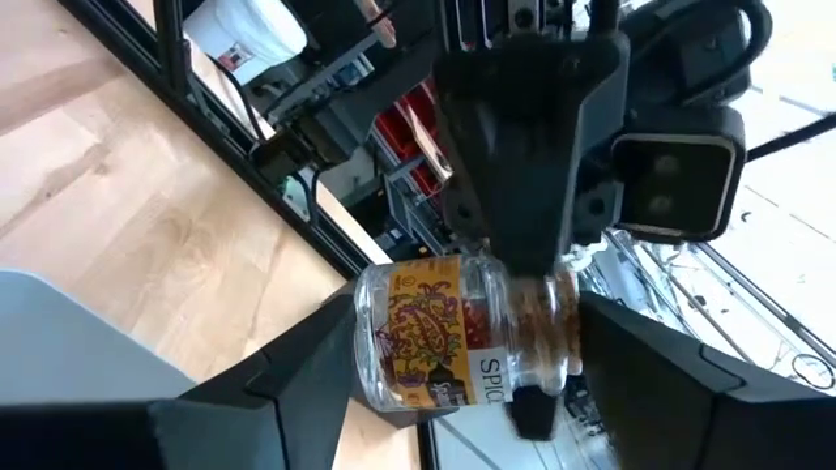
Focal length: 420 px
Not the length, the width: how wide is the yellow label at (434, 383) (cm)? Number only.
1.8
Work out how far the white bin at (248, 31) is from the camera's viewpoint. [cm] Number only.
180.4
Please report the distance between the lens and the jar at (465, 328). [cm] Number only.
9.9
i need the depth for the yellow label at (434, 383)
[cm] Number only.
10.2
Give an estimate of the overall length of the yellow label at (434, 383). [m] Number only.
0.037
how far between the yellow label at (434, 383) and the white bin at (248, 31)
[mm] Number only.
2073
